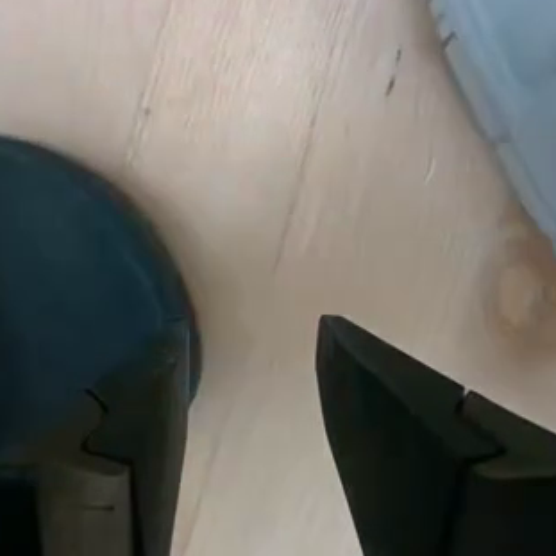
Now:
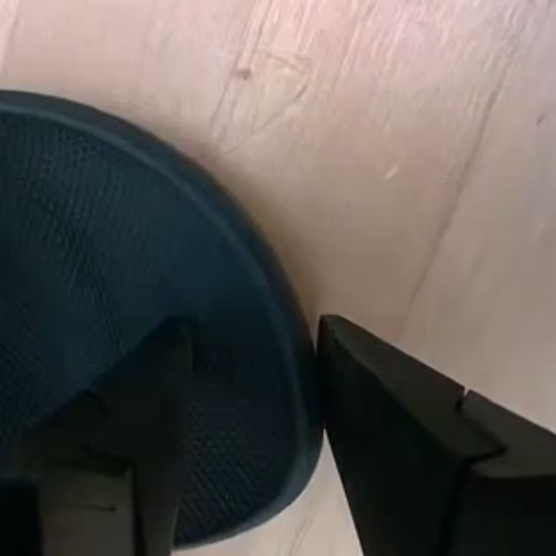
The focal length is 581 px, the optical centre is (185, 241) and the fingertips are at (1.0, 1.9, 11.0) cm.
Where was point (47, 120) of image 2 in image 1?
out of view
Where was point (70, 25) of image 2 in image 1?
[21, 81]
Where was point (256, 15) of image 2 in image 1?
[153, 69]
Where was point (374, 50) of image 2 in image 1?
[233, 89]
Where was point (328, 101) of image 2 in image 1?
[205, 125]
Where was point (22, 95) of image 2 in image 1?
out of view
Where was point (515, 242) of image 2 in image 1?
[339, 221]
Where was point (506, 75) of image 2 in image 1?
[321, 102]
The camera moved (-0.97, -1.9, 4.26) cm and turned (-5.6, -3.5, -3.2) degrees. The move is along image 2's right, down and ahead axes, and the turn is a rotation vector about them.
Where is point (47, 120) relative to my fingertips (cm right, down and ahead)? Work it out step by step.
Same point in image 1: out of view, so can't triangulate
Estimated depth ≈ 10.5 cm
Right of the camera = (x - centre x) * depth / focal length = (47 - 185) * 10.5 / 581 = -2.5 cm
Down from the camera = (y - centre y) * depth / focal length = (120 - 241) * 10.5 / 581 = -2.2 cm
Offset = (right, down, depth) - fingertips = (-2.5, -2.2, 10.5) - (1.0, 1.9, 11.0) = (-3.5, -4.1, -0.5) cm
Between the fingers? no
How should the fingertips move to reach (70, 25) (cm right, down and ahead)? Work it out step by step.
Same point in image 1: (21, 81)
Lens distortion: small
Corrected for the turn = (21, 81) rotated by (5.6, 3.5, 3.2) degrees = (65, 13)
Parallax in y = 13 - 25 = -12 px
Pixels from centre = 13 - 241 = -228 px
Depth = (focal length * move down - pixels from centre * move ahead) / parallax = (581 * (-1.9) - (-228) * 4.26) / (-12) = (-1103.9 - (-971.28)) / (-12) = -132.62 / (-12) = 11.1 cm
Right of the camera = (x - centre x) * depth / focal length = (70 - 185) * 11.1 / 581 = -2.2 cm
Down from the camera = (y - centre y) * depth / focal length = (25 - 241) * 11.1 / 581 = -4.1 cm
Offset = (right, down, depth) - fingertips = (-2.2, -4.1, 11.1) - (1.0, 1.9, 11.0) = (-3.2, -6.0, 0.1) cm
Between the fingers? no
